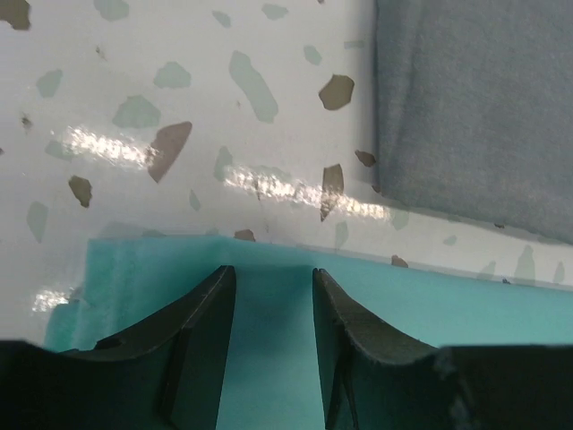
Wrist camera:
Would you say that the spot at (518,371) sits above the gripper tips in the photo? no
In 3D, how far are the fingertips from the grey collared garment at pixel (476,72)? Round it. ~12 cm
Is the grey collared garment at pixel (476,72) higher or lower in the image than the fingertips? higher
